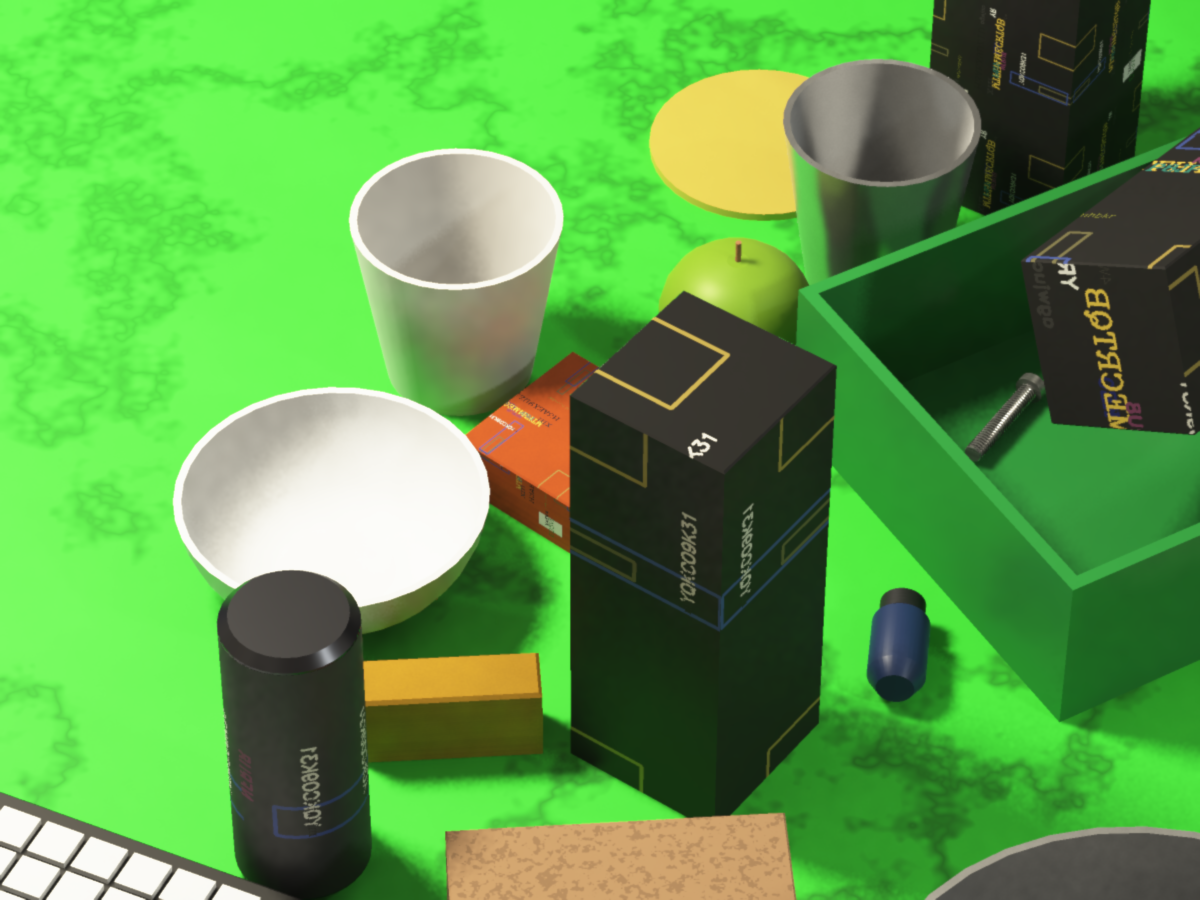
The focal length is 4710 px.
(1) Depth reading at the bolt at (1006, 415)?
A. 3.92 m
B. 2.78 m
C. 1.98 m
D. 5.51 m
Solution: C
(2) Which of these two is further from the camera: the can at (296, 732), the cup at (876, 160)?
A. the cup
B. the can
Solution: A
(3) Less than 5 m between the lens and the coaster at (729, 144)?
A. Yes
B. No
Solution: A
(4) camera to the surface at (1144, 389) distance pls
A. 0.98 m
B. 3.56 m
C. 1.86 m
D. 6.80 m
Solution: C
